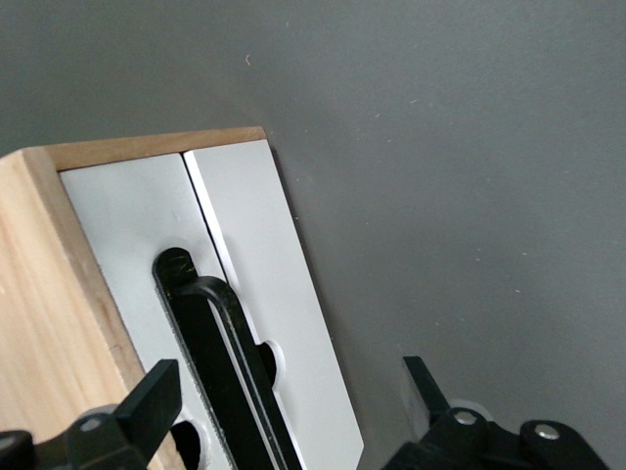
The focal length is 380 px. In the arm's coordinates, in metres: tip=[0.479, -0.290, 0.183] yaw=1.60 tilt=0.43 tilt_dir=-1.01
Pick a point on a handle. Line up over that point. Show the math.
Handle: pixel (220, 363)
Where the gripper would land: (384, 248)
Gap right in the picture ~ -0.066 m
Gap up in the picture ~ -0.031 m
Picture right, in the arm's axes = (cos(yaw), sin(yaw)) = (cos(1.60), sin(1.60)) = (-0.029, 1.000)
Picture up, in the arm's axes = (-sin(yaw), cos(yaw)) = (-1.000, -0.029)
Move = gap right * picture right + gap up * picture up = -0.066 * (-0.029, 1.000) + (-0.031) * (-1.000, -0.029) = (0.033, -0.065) m
New position = tip + move = (0.479, -0.290) + (0.033, -0.065) = (0.512, -0.355) m
Length of the move = sqrt(0.033**2 + (-0.065)**2) = 0.073 m
Lined up to begin with (within 0.02 m)? 0.073 >= 0.02, so no
